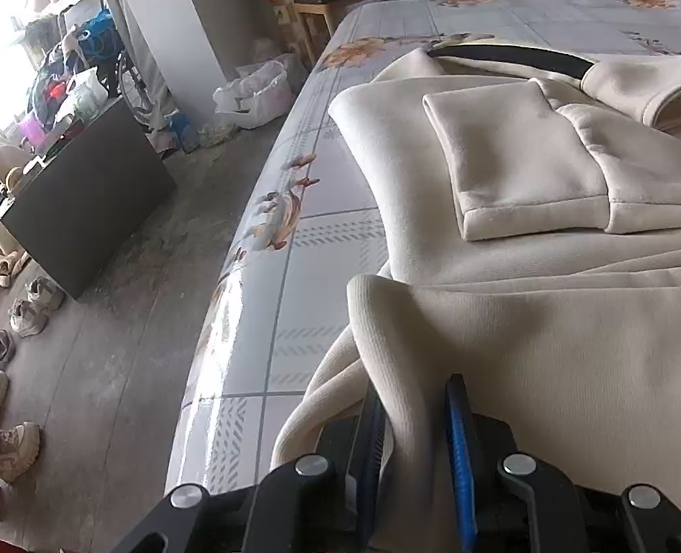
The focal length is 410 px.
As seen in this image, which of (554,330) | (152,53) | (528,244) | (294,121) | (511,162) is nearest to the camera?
(554,330)

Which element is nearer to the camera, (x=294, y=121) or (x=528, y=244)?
(x=528, y=244)

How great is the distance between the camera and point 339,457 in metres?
0.088

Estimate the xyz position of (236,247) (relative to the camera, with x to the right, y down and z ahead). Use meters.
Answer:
(-0.059, -0.016, 0.228)

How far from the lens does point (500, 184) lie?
16.1 centimetres

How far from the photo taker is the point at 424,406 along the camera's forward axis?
0.342 feet

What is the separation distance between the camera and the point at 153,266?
1.133 m

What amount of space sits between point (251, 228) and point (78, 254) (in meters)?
1.234

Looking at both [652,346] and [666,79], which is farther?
[666,79]

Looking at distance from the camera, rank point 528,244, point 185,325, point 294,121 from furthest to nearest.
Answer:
point 185,325, point 294,121, point 528,244

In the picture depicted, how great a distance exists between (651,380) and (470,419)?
63 millimetres

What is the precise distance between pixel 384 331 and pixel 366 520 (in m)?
0.056

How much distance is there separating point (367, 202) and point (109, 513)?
88.4 centimetres

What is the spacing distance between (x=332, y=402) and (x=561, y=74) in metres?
0.233

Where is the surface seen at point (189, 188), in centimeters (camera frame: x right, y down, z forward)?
(-54.1, -30.7, 135.7)

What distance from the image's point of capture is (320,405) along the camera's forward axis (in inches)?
4.78

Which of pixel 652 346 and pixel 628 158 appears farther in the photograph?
pixel 628 158

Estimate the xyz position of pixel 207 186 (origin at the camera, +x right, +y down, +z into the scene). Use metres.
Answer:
(-0.457, -0.300, 1.317)

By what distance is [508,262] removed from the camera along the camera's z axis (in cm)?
14.0

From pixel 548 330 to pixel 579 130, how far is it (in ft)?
0.362

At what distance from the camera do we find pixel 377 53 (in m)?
0.366

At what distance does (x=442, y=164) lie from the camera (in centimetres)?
18.1

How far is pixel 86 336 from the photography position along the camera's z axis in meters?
1.052
